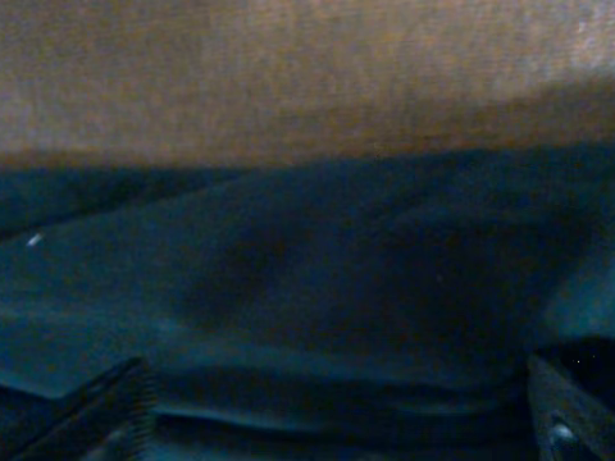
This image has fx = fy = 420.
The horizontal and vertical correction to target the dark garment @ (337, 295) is 0.2cm right and 1.5cm up.
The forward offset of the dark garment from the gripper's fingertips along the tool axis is 1.3cm.
